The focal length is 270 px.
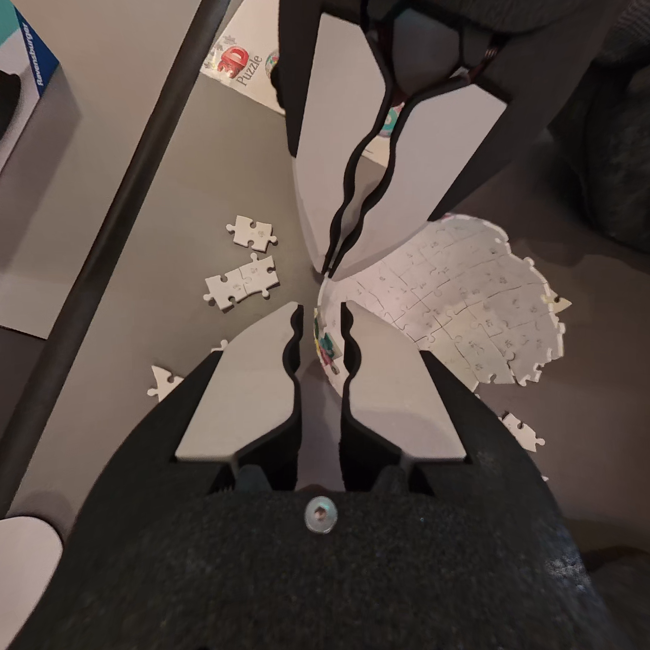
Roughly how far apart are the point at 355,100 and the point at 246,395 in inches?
4.06

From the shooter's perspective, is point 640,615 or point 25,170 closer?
point 640,615

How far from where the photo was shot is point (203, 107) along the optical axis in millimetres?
244

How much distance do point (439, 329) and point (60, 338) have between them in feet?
0.976

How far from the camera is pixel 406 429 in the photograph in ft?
0.224

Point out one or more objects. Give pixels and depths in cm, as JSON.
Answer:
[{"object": "dark bar", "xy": [116, 218], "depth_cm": 22.6}, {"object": "leaflet", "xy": [242, 66], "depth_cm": 25.2}, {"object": "half-built puzzle ball", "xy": [457, 306], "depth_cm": 20.5}, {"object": "single", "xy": [251, 234], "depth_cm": 23.3}, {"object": "puzzle box", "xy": [35, 88], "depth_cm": 22.5}]

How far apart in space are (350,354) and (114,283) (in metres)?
0.221

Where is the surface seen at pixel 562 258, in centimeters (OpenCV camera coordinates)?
(22.8, -6.4, 26.2)

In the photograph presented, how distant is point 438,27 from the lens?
0.295ft

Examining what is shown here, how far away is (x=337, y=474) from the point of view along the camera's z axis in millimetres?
219

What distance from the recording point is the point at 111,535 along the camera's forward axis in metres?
0.050

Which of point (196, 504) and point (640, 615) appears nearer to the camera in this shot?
point (196, 504)

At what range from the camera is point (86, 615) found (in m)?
0.038

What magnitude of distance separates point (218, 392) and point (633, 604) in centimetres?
29.9

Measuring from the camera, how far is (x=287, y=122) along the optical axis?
10.2cm

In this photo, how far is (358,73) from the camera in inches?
3.49

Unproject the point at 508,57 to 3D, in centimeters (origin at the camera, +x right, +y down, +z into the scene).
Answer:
(5.2, -7.6, 7.8)

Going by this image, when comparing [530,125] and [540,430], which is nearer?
[530,125]
